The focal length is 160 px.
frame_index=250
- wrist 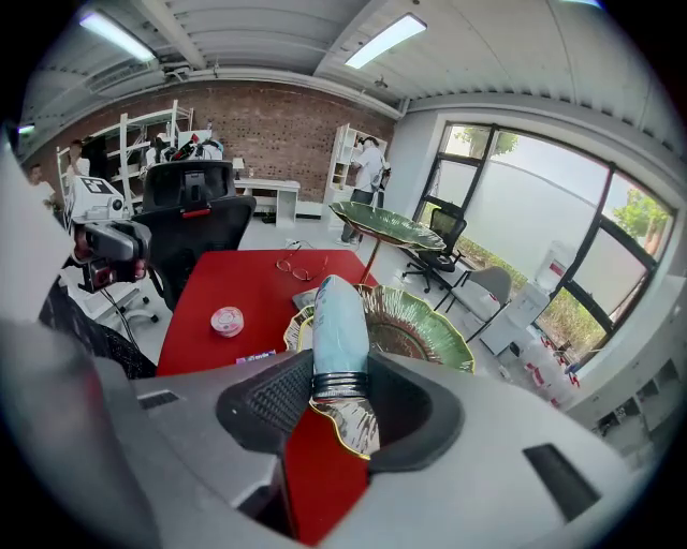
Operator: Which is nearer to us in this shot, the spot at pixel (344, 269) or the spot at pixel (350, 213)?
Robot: spot at pixel (350, 213)
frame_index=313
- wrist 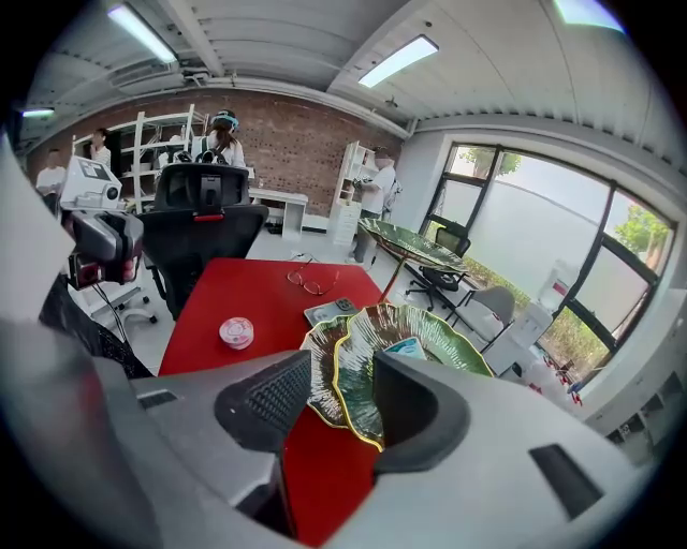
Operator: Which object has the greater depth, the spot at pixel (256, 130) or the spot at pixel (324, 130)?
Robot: spot at pixel (324, 130)
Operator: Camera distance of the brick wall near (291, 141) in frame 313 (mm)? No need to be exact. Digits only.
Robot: 2465
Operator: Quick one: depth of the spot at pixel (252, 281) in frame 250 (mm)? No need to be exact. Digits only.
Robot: 444
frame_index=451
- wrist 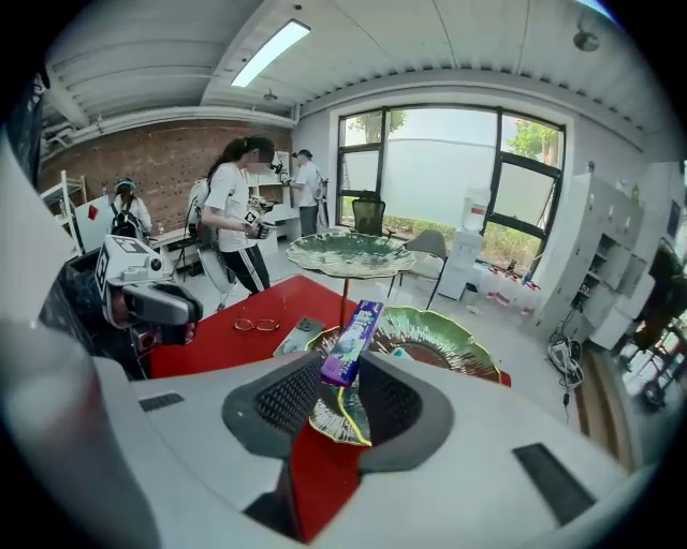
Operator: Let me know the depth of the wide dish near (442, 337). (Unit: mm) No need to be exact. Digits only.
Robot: 202
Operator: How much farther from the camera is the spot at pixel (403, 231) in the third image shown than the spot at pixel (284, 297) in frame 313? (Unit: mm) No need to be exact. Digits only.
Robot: 2272
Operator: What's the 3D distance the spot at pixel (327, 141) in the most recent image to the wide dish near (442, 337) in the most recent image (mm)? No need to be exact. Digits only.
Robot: 3488
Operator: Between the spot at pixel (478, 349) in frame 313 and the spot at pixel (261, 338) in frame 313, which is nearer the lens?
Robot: spot at pixel (261, 338) in frame 313
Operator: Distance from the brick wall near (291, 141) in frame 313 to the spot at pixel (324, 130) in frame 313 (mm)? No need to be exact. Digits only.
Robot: 677
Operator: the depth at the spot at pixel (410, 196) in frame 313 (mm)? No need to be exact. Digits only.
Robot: 3019
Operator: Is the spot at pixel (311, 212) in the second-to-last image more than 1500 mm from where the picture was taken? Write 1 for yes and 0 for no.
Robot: 1
